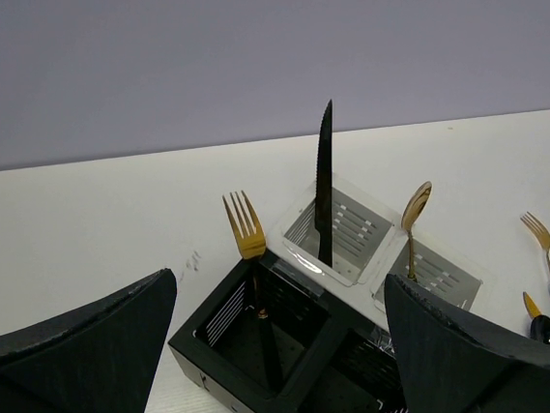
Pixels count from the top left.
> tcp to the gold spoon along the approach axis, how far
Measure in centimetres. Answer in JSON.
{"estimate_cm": 14.0}
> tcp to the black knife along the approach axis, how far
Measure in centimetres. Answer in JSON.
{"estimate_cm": 19.0}
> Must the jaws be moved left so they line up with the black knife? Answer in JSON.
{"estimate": false}
